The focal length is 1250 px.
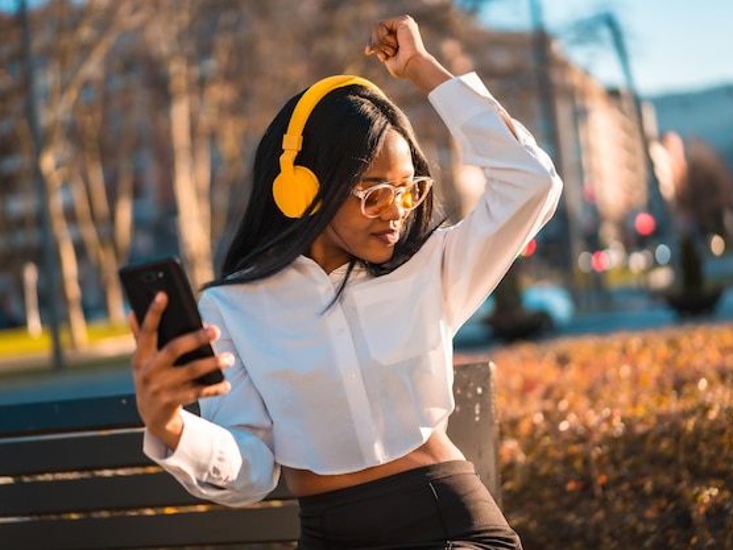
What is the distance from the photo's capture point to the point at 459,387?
3.65 m

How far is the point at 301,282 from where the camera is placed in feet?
9.07

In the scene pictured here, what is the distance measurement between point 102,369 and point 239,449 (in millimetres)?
23357

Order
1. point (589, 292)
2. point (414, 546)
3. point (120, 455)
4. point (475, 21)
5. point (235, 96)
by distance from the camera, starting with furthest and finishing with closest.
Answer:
point (589, 292), point (235, 96), point (475, 21), point (120, 455), point (414, 546)

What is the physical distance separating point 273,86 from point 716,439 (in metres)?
26.0

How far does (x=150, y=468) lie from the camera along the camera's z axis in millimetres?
3854

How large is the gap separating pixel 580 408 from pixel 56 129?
23.3 metres

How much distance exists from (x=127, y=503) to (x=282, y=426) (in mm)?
1315

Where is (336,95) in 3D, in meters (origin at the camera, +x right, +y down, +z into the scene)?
(-0.07, -0.40, 2.75)

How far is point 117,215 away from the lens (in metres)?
38.5

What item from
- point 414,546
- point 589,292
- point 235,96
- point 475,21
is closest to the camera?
point 414,546

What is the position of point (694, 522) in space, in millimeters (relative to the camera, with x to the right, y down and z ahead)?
(1072, 811, 4094)

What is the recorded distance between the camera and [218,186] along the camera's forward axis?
4062 centimetres

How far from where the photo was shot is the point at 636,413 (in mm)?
4738

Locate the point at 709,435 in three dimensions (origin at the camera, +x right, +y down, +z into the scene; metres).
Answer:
(1.21, 0.57, 4.41)

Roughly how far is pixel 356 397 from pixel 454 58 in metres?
25.3

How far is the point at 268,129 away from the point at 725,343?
18.2 feet

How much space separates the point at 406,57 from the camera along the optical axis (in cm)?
275

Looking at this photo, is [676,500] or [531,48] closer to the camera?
[676,500]

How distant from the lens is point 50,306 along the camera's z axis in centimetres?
2513

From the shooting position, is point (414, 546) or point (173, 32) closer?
point (414, 546)

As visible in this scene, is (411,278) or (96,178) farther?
(96,178)

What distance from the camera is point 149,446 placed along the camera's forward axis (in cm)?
221
